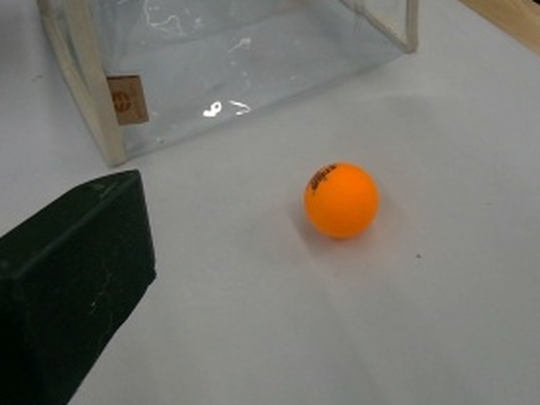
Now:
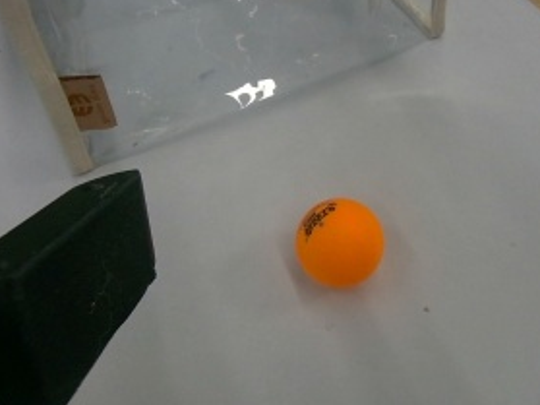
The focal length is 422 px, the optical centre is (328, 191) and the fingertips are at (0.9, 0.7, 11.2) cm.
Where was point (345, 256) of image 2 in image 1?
[346, 205]
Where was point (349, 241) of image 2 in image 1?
[349, 193]
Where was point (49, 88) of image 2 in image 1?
[98, 85]
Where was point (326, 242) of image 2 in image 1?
[330, 194]
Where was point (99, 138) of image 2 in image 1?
[133, 134]
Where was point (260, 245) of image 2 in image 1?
[271, 213]
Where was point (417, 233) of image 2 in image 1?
[406, 199]
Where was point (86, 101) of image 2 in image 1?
[125, 99]
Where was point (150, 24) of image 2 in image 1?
[166, 51]
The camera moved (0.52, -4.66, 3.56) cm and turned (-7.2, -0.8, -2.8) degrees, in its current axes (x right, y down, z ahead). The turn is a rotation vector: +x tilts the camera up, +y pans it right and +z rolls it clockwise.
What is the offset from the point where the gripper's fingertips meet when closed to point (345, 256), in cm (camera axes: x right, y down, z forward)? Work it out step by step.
Match in image 1: (346, 205)
Lens distortion: small
Corrected for the turn = (346, 205) rotated by (7.2, 0.8, 2.8) degrees = (353, 153)
Disparity in y = 153 − 256 = -103 px
Pixels from centre = 153 − 191 = -38 px
Depth = (focal length × move down − pixels from centre × move ahead) ÷ disparity = (422 × (-4.66) − (-38) × 3.56) ÷ (-103) = (-1966.52 − (-135.28)) ÷ (-103) = -1831.24 ÷ (-103) = 17.8 cm
Right of the camera = (x − centre x) × depth ÷ focal length = (345 − 328) × 17.8 ÷ 422 = 0.7 cm
Down from the camera = (y − centre y) × depth ÷ focal length = (256 − 191) × 17.8 ÷ 422 = 2.7 cm
From the fingertips = (right, down, depth) − fingertips = (0.7, 2.7, 17.8) − (0.9, 0.7, 11.2) = (-0.2, 2.0, 6.6) cm
If I closed now, would that point be between the fingertips? no
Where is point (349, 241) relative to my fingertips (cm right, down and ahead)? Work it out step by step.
Match in image 1: (349, 193)
Lens distortion: small
Corrected for the turn = (349, 193) rotated by (7.2, 0.8, 2.8) degrees = (356, 141)
Disparity in y = 141 − 241 = -100 px
Pixels from centre = 141 − 191 = -50 px
Depth = (focal length × move down − pixels from centre × move ahead) ÷ disparity = (422 × (-4.66) − (-50) × 3.56) ÷ (-100) = (-1966.52 − (-178)) ÷ (-100) = -1788.52 ÷ (-100) = 17.9 cm
Right of the camera = (x − centre x) × depth ÷ focal length = (349 − 328) × 17.9 ÷ 422 = 0.9 cm
Down from the camera = (y − centre y) × depth ÷ focal length = (241 − 191) × 17.9 ÷ 422 = 2.1 cm
From the fingertips = (right, down, depth) − fingertips = (0.9, 2.1, 17.9) − (0.9, 0.7, 11.2) = (0.0, 1.4, 6.7) cm
If I closed now, would that point be between the fingertips? no
